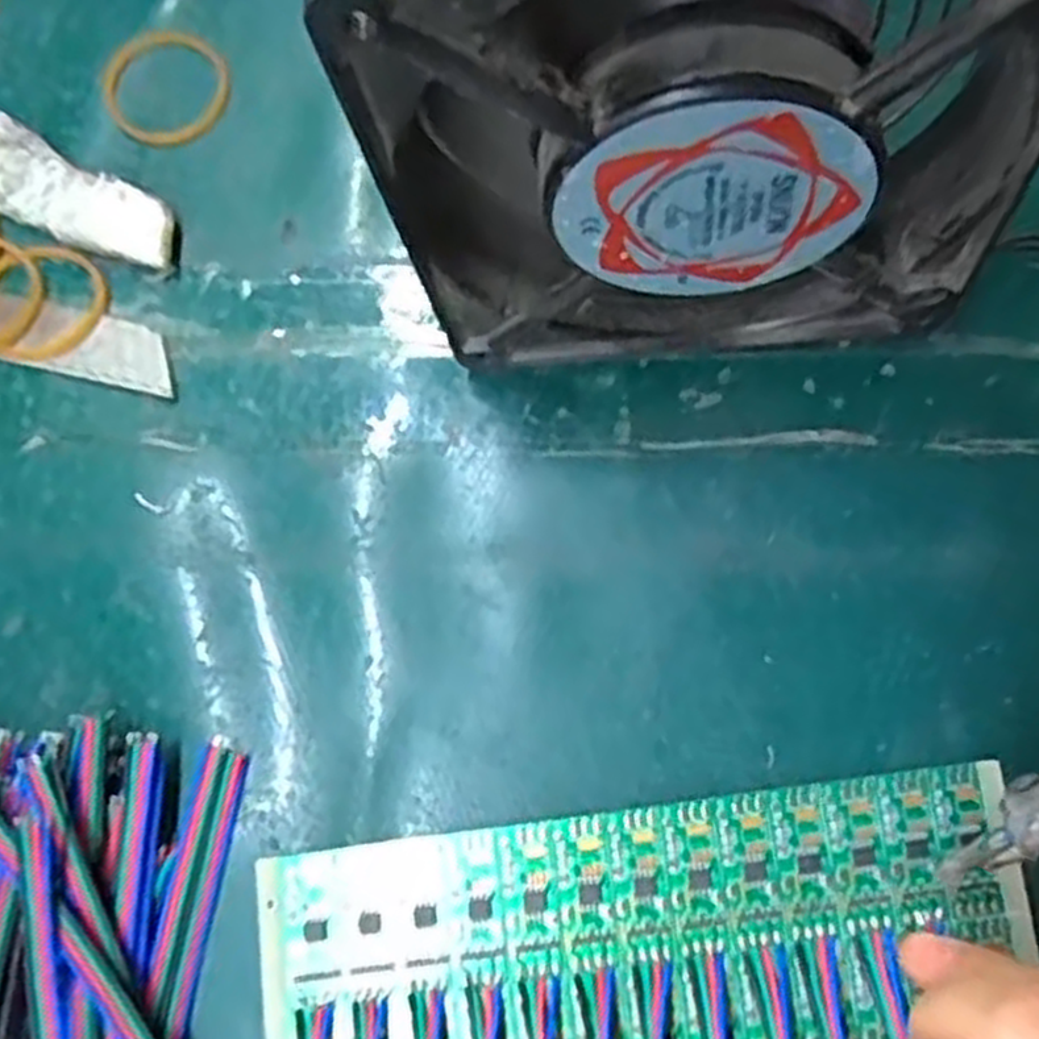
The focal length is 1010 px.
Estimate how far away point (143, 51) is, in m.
0.266
